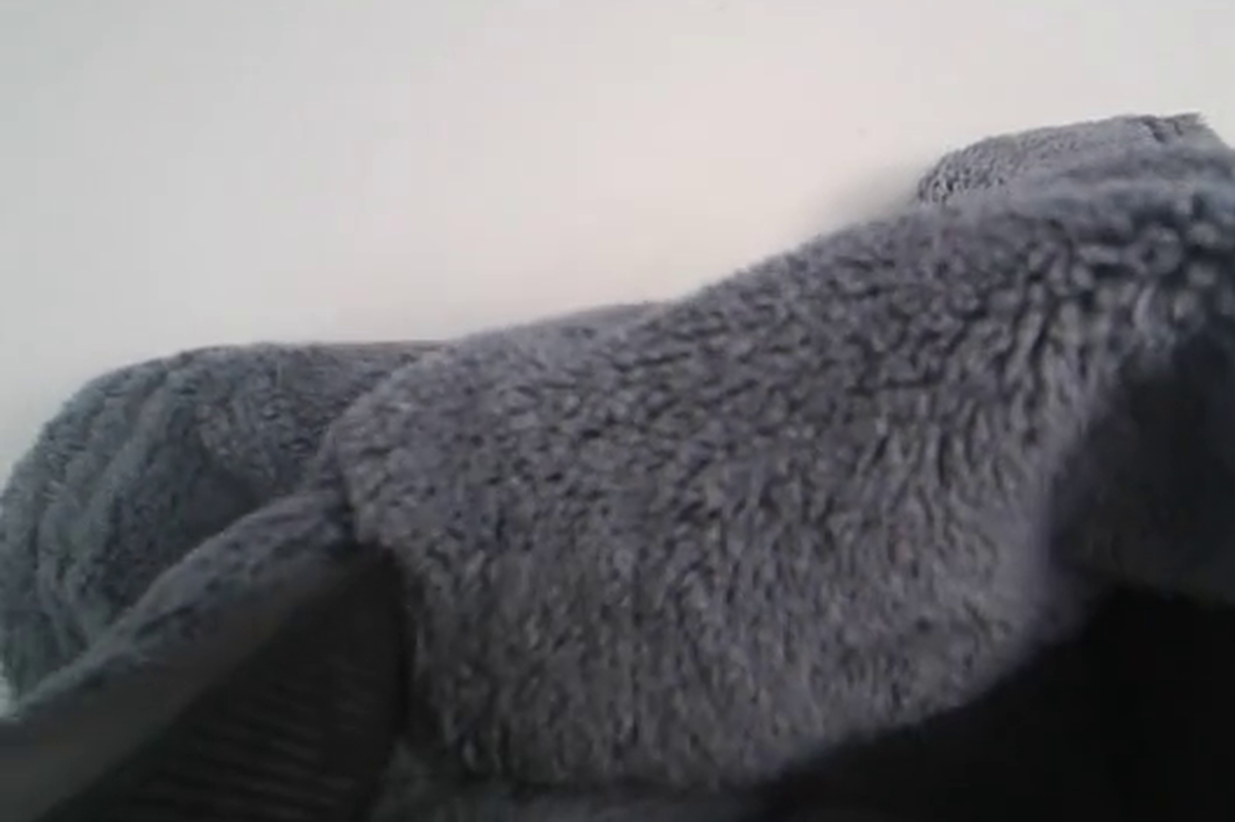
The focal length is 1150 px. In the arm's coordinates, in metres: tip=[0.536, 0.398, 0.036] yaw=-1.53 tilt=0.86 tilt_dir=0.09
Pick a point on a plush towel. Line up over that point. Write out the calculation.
Plush towel: at (770, 560)
Going straight down, the gripper lands at: (758, 696)
Offset right in the image: about 0.002 m
Offset up in the image: about 0.004 m
Image right, in the arm's axes = (cos(yaw), sin(yaw)) = (cos(-1.53), sin(-1.53)) = (0.041, -0.999)
Image up, in the arm's axes = (-sin(yaw), cos(yaw)) = (0.999, 0.041)
Move = offset right * image right + offset up * image up = 0.002 * (0.041, -0.999) + 0.004 * (0.999, 0.041) = (0.004, -0.002) m
Goal = tip + move = (0.536, 0.398) + (0.004, -0.002) = (0.540, 0.396) m
Distance to move = sqrt(0.004^2 + (-0.002)^2) = 0.004 m
Lined up already (within 0.02 m)? 0.004 < 0.02, so yes
